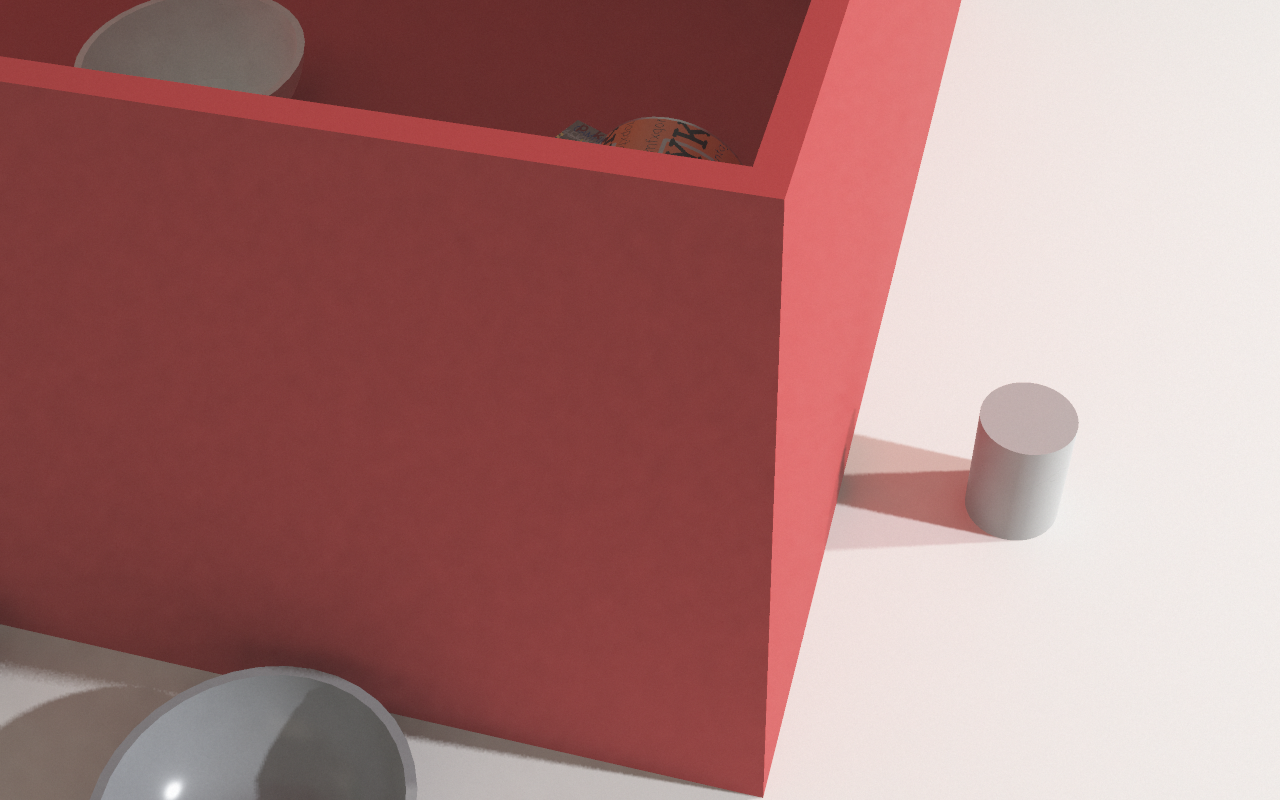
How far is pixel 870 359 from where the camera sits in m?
0.562

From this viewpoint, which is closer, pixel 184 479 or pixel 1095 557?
pixel 184 479

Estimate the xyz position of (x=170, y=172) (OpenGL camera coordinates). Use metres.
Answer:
(-0.096, 0.046, -0.334)

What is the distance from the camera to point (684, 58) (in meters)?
0.685

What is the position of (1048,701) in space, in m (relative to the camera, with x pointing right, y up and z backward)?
(0.119, -0.087, -0.476)

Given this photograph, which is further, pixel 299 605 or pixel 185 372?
pixel 299 605

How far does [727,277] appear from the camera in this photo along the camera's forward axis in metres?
0.314

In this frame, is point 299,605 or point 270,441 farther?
point 299,605

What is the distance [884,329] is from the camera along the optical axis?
579 millimetres

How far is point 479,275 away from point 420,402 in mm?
47

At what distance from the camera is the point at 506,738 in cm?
47.4

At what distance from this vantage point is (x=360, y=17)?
2.340ft

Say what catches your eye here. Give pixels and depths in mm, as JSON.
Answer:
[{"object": "cylinder", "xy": [1020, 460], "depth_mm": 487}]

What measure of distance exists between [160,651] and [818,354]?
0.746 ft

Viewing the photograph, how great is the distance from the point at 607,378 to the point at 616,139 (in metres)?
0.206

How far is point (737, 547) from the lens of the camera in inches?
14.80

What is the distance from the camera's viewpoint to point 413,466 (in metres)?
0.387

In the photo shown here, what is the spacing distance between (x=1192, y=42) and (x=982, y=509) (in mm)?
280
